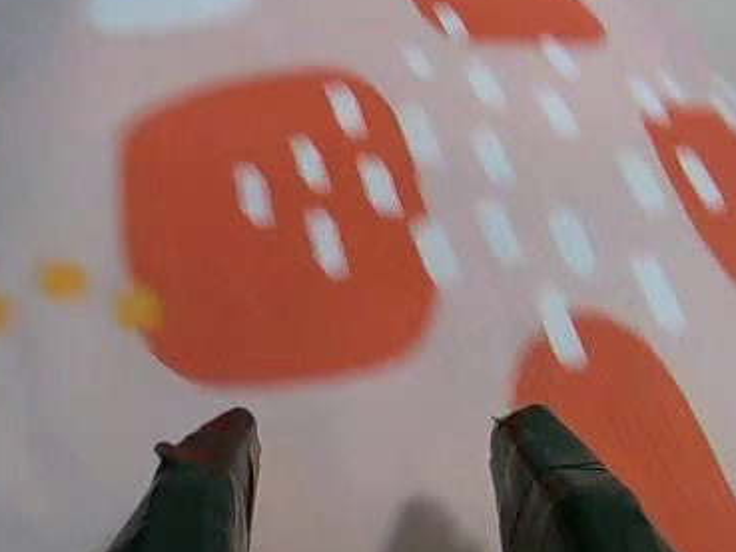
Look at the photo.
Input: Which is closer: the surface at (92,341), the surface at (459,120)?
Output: surface at (92,341)
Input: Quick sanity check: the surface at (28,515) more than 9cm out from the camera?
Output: yes
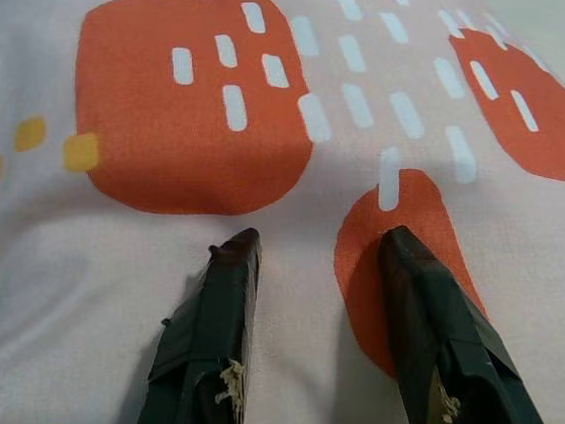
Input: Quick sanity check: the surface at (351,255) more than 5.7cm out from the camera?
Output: yes
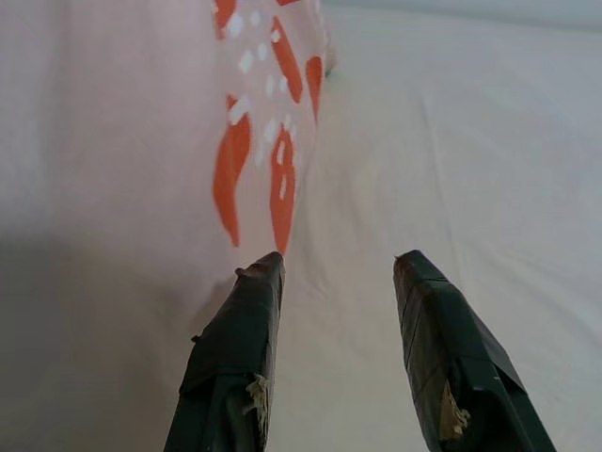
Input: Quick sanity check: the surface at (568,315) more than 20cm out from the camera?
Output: yes
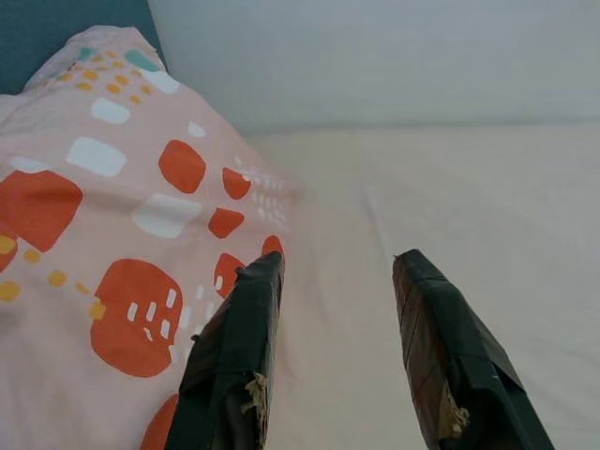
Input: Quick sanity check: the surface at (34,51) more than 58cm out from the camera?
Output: no
